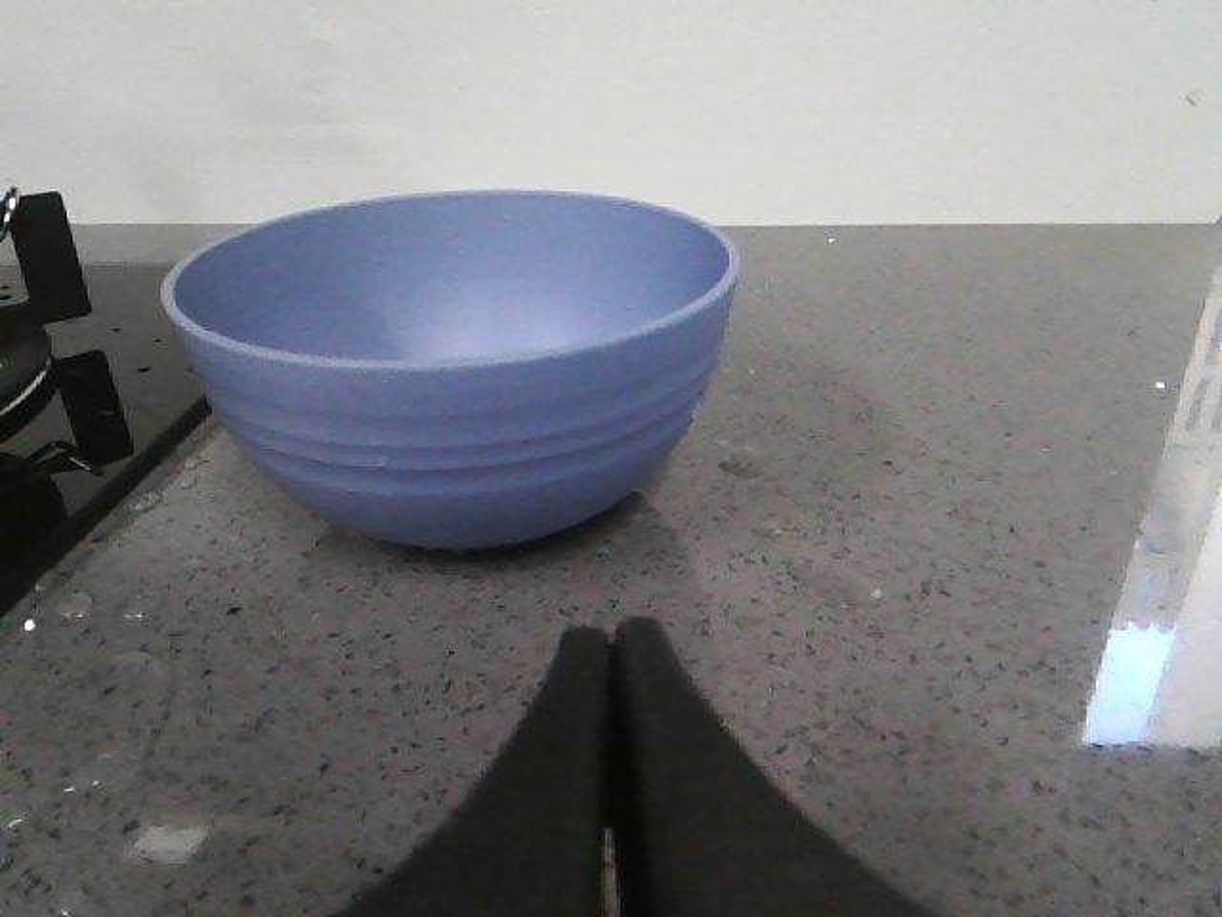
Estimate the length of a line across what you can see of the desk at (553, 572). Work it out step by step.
True span ≈ 27.8 cm
Endpoints: (77, 572), (1121, 572)
Span in pixels = 1121 − 77 = 1044 px
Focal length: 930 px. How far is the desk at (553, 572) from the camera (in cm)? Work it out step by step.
Depth = focal length × true span ÷ span in pixels = 930 × 27.8 ÷ 1044 = 24.8 cm
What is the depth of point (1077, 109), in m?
0.516
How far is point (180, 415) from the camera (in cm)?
32.7
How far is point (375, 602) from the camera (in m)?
0.240
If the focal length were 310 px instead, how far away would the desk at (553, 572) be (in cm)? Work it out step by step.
Depth = focal length × true span ÷ span in pixels = 310 × 27.8 ÷ 1044 = 8.3 cm
